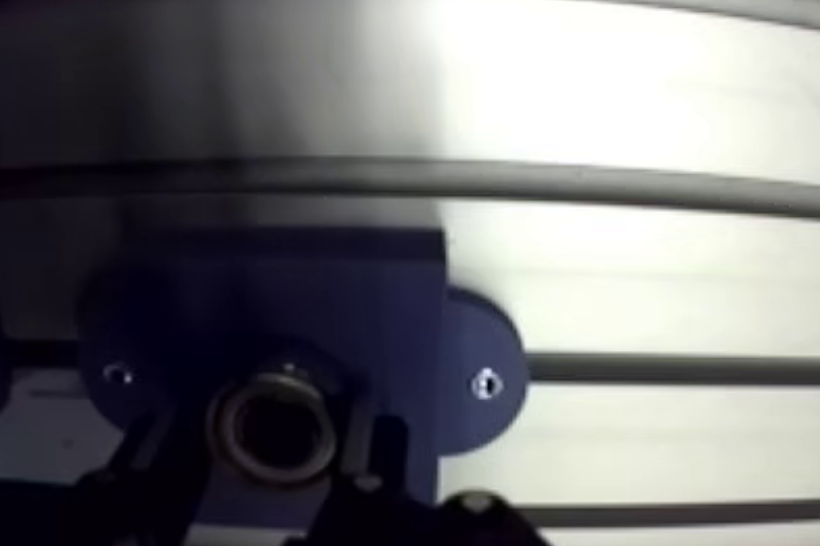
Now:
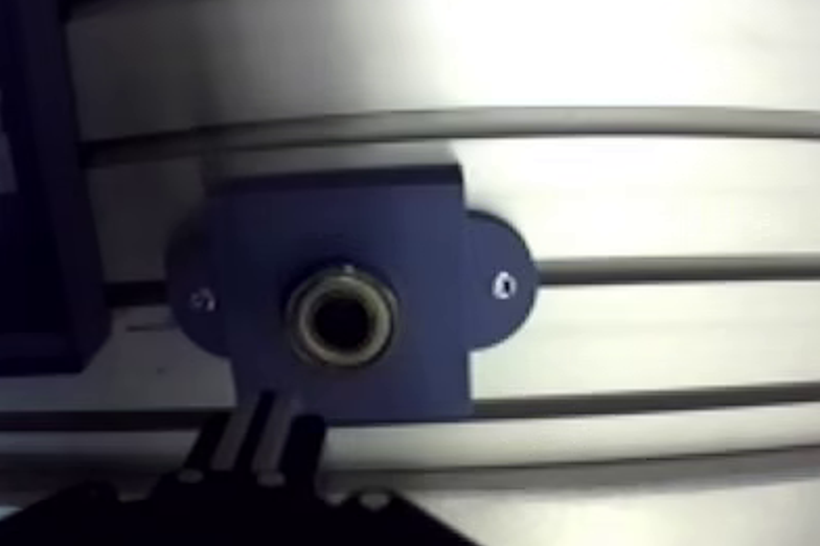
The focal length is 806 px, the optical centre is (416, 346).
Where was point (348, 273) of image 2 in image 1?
[288, 371]
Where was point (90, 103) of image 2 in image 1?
out of view
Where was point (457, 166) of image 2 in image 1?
[439, 232]
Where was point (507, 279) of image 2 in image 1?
[490, 376]
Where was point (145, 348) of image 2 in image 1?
[50, 415]
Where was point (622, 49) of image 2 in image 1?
[651, 99]
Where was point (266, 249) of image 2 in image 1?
[189, 325]
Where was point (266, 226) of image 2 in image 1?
[190, 297]
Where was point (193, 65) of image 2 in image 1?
[116, 84]
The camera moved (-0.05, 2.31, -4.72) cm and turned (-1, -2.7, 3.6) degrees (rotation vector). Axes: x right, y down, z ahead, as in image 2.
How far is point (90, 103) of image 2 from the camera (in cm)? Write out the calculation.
In image 1: out of view, so can't triangulate
Depth by eye ≈ 23.5 cm
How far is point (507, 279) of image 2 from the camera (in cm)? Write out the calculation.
In image 1: (490, 376)
Lens distortion: small
Corrected for the turn = (490, 376) rotated by (1, 2.7, -3.6) degrees = (530, 356)
Parallax in y = 356 - 279 = 77 px
Pixels from centre = 356 - 346 = 10 px
Depth = (focal length × move down - pixels from centre × move ahead) / parallax = (806 × 2.31 - 10 × (-4.72)) / 77 = (1861.86 - (-47.2)) / 77 = 1909.06 / 77 = 24.8 cm
